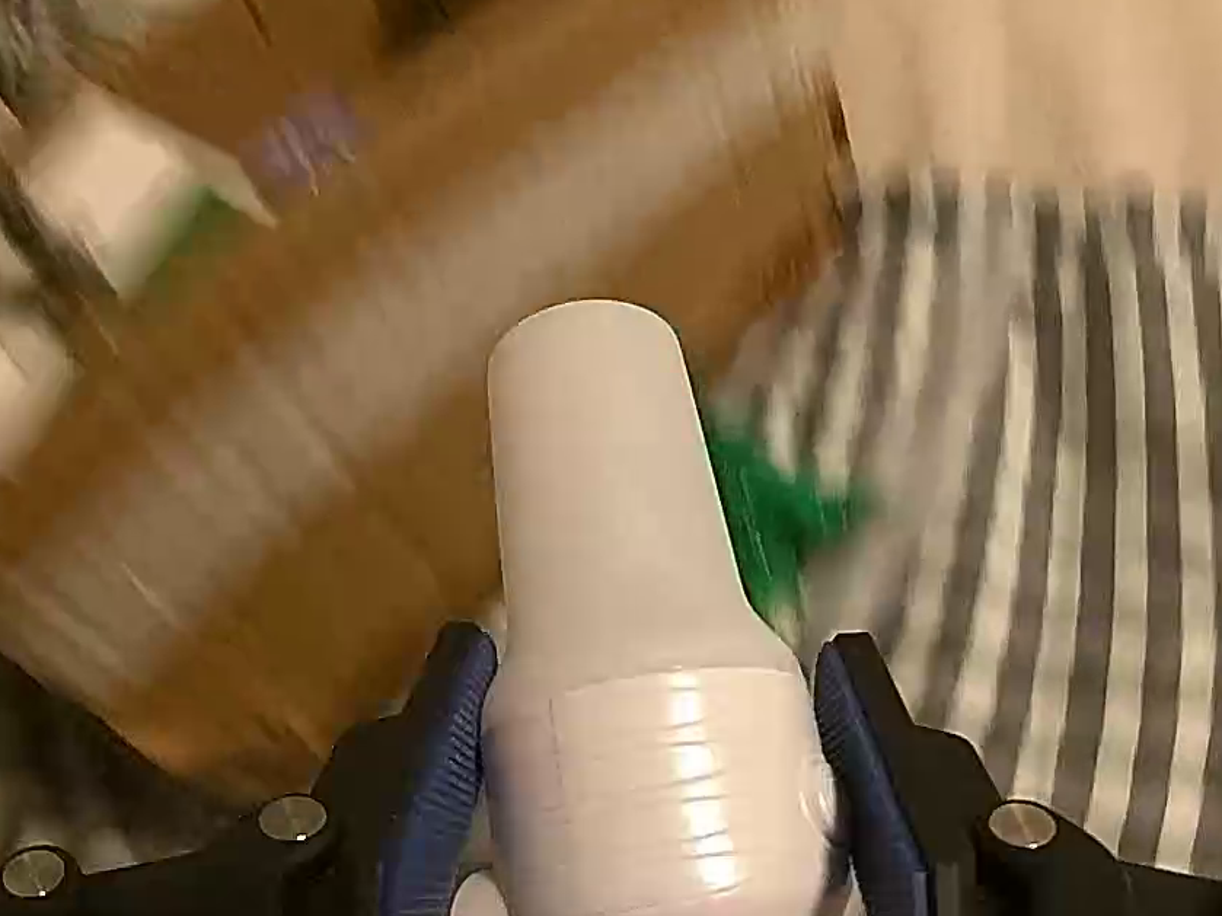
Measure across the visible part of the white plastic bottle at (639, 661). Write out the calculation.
True size ≈ 3.6 cm
Edge pixels: (503, 652), (803, 672)
Apparent size = √((803 − 503)² + (672 − 652)²) = 301 px
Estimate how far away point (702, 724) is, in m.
0.10
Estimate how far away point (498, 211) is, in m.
0.19
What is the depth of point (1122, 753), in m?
0.18
